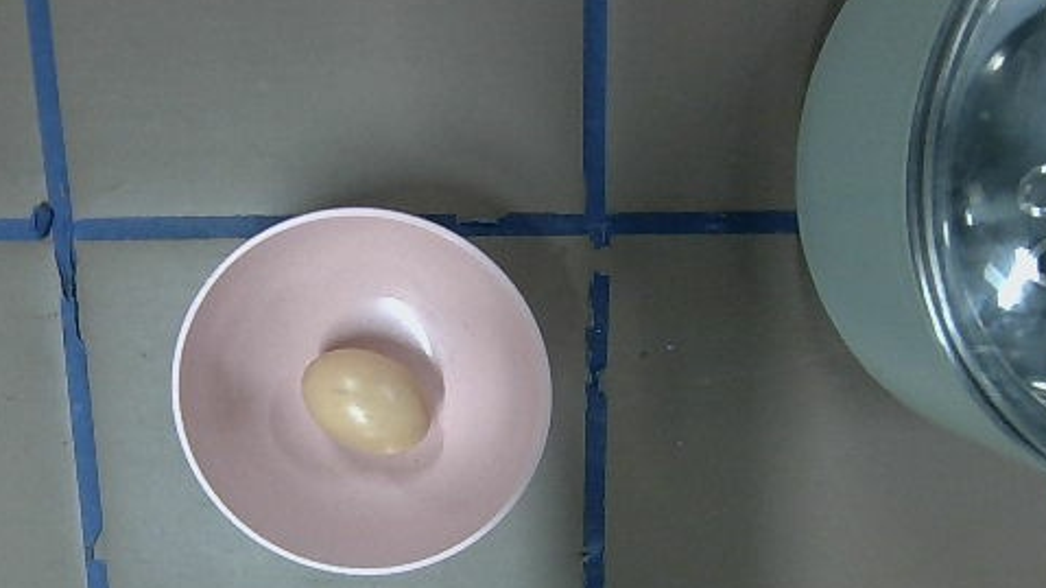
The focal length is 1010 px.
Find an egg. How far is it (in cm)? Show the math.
Location: (363, 401)
Edges: (304, 401), (424, 401)
Apparent size = 424 - 304 = 120 px
Actual size ≈ 5.2 cm
Depth = focal length * actual size / apparent size = 1010 * 5.2 / 120 = 43.8 cm
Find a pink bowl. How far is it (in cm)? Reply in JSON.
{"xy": [383, 280], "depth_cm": 44.5}
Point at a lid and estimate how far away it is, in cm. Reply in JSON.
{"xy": [1042, 158], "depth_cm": 40.0}
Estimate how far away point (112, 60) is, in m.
0.433
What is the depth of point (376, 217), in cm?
39.1
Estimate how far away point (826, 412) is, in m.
0.470
